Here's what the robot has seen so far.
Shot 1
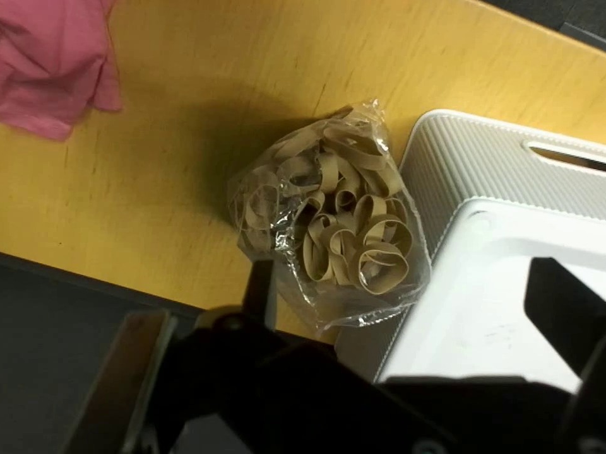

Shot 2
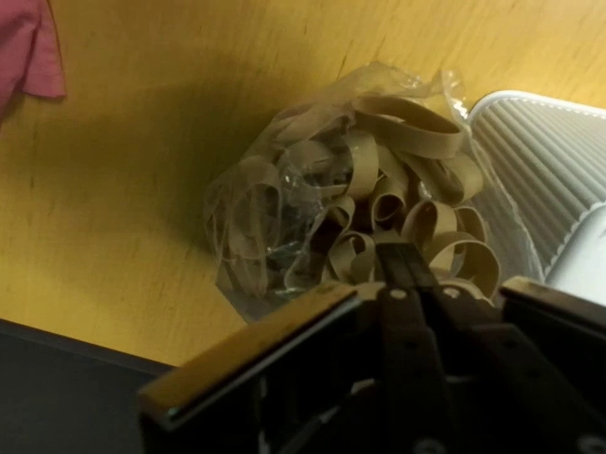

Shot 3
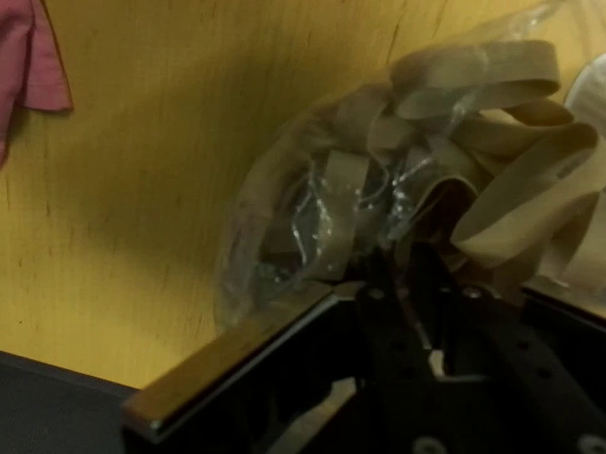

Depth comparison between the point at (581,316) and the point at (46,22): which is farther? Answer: the point at (46,22)
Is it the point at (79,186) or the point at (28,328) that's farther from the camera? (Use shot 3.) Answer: the point at (28,328)
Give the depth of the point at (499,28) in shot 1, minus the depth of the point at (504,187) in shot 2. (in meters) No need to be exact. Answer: 0.14 meters
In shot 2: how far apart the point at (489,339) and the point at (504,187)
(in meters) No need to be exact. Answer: 0.18 meters
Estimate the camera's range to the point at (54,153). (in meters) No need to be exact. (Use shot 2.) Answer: 0.37 meters
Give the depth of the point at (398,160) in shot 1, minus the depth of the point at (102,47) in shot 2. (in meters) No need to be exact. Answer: 0.14 meters
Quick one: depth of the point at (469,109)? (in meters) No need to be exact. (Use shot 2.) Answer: 0.33 meters
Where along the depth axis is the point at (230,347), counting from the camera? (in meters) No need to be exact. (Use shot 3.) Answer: 0.10 meters
